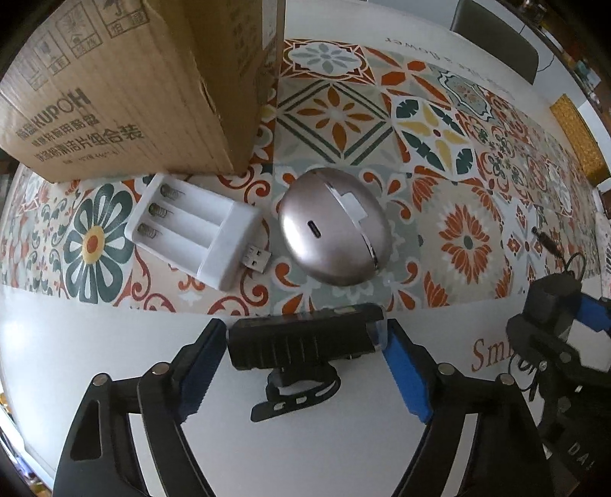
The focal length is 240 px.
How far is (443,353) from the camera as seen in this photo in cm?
12.1

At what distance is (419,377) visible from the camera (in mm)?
68

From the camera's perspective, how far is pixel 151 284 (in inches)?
4.70

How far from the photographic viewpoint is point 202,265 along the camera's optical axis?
0.108 metres

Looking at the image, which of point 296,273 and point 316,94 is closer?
point 296,273

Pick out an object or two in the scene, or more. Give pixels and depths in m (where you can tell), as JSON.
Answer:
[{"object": "patterned runner", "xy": [439, 153], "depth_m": 0.152}, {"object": "black bike light", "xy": [302, 344], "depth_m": 0.095}, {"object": "white battery charger", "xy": [191, 229], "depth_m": 0.120}, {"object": "white table", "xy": [115, 344], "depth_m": 0.109}, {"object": "cardboard box", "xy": [126, 88]}]

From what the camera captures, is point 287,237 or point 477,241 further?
point 477,241

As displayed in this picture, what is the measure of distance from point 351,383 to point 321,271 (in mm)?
67

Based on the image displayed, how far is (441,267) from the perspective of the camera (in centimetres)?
13.2

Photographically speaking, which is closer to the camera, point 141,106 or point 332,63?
point 141,106

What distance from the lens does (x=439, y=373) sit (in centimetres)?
6.7

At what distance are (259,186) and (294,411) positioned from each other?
5.19 inches

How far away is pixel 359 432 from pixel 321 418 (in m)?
0.027

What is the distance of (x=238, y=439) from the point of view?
0.104 m

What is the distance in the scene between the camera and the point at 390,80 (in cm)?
16.8

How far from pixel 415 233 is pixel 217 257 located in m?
0.116

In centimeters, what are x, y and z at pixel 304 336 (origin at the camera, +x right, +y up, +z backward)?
(0.0, -3.2, -9.5)

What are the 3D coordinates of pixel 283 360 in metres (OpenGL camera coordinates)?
(-0.009, -0.043, -0.095)
